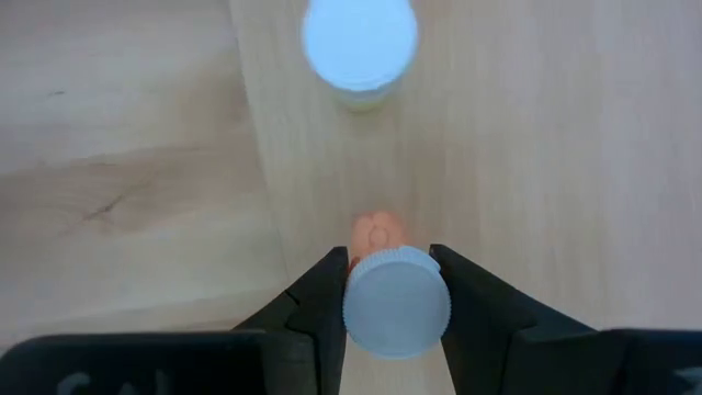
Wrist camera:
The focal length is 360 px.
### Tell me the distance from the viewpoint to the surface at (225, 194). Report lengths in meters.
Estimated at 0.19 meters.

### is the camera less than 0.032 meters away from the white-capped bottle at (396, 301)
no

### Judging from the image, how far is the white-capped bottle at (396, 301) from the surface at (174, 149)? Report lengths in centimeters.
It comes to 16 centimeters.

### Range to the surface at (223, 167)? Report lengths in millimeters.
The camera is 193 millimeters from the surface at (223, 167).

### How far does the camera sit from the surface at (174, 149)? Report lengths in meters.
It's roughly 0.19 meters from the lens.

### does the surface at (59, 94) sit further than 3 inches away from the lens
yes

